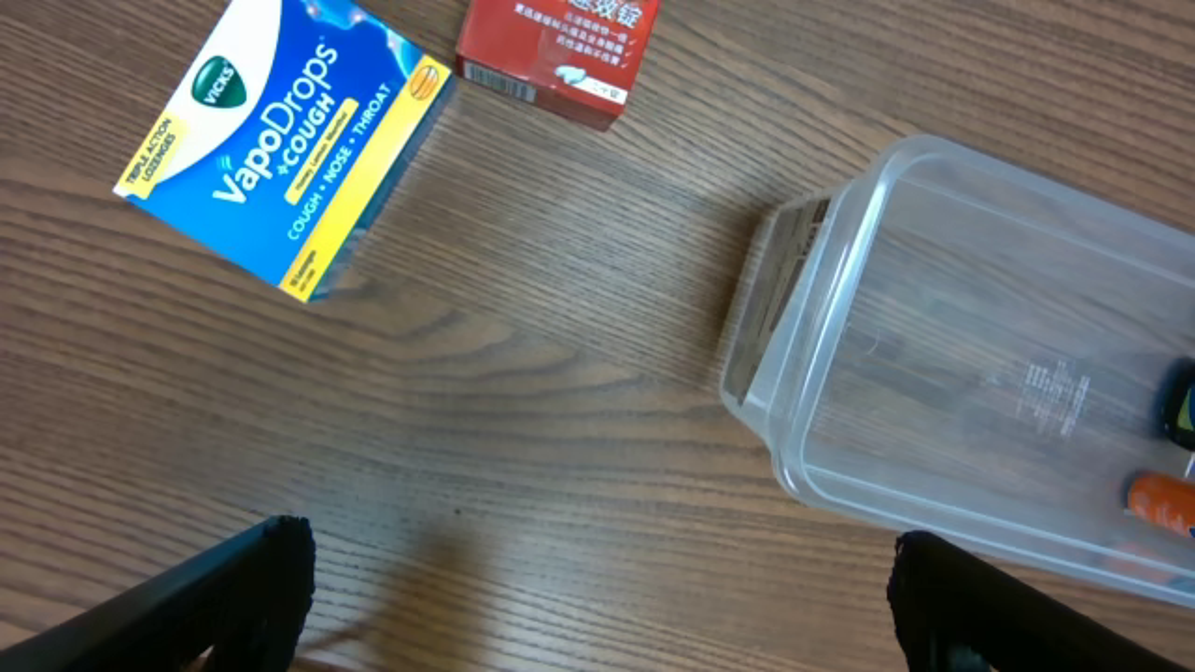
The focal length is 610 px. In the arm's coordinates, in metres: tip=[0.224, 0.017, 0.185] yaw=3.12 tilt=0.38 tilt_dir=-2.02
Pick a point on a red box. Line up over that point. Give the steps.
Red box: at (546, 49)
Going straight down, the gripper lands at: (530, 362)
Gap right in the image: about 0.004 m
Gap up in the image: about 0.132 m
Image right, in the arm's axes = (cos(yaw), sin(yaw)) = (cos(3.12), sin(3.12)) = (-1.000, 0.022)
Image up, in the arm's axes = (-sin(yaw), cos(yaw)) = (-0.022, -1.000)
Move = gap right * image right + gap up * image up = 0.004 * (-1.000, 0.022) + 0.132 * (-0.022, -1.000) = (-0.007, -0.132) m
Target = tip + move = (0.224, 0.017) + (-0.007, -0.132) = (0.217, -0.115) m
Length of the move = sqrt((-0.007)^2 + (-0.132)^2) = 0.132 m
Lined up before moving (within 0.02 m)? 0.132 >= 0.02, so no
